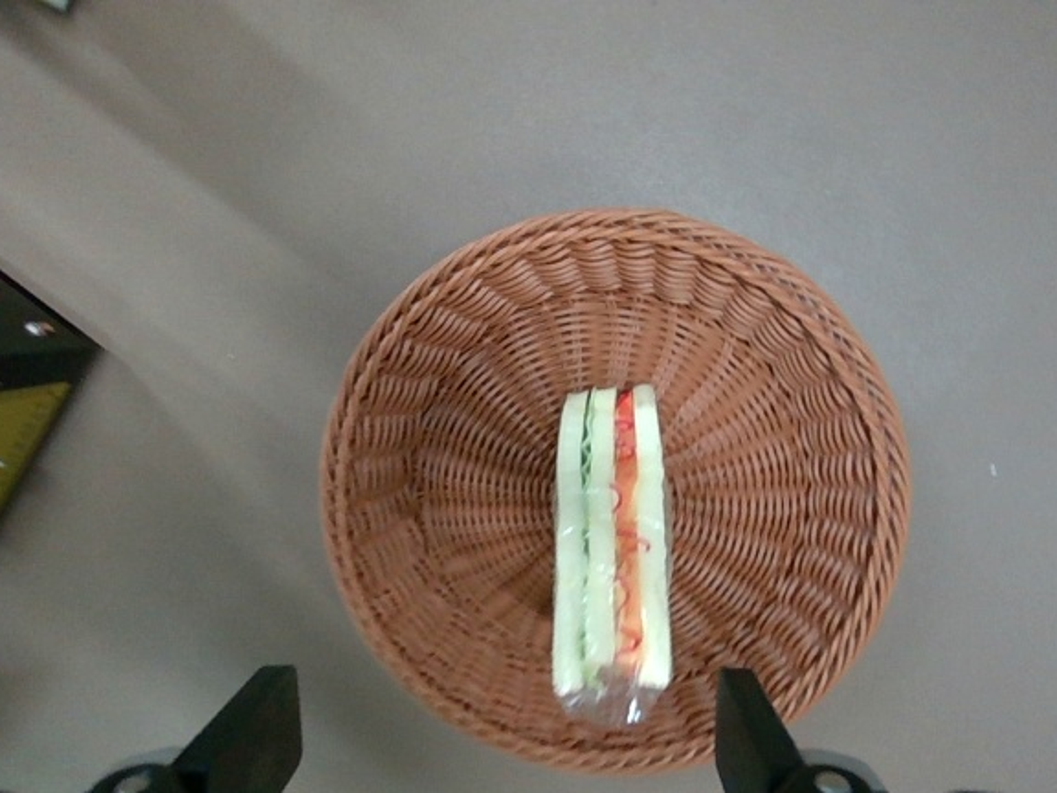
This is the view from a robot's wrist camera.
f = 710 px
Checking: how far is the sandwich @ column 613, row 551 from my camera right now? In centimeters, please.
32.0 centimeters.
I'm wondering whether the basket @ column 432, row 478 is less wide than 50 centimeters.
Yes.
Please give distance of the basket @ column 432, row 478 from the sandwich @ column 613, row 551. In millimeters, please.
134 millimeters.
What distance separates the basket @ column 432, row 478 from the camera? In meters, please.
0.407 meters.
